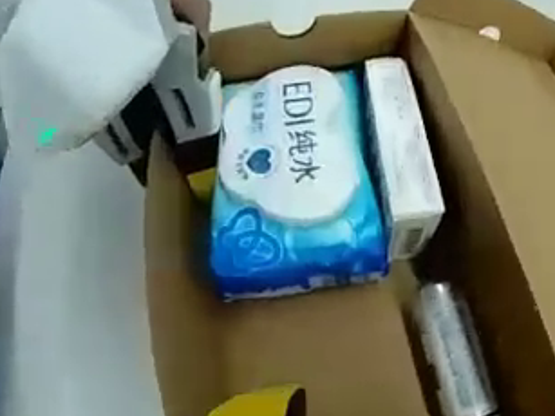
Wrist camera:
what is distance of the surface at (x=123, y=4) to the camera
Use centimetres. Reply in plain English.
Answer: Relative to the camera, the surface at (x=123, y=4) sits at a depth of 12.1 centimetres.
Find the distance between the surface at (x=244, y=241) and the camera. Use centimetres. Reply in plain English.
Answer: Relative to the camera, the surface at (x=244, y=241) sits at a depth of 19.7 centimetres.
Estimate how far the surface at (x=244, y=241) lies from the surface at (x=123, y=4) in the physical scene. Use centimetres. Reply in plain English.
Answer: The distance from the surface at (x=123, y=4) to the surface at (x=244, y=241) is 12.7 centimetres.
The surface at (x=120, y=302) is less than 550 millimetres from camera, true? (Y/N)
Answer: Y
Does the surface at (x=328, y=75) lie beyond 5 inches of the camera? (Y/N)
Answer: Y
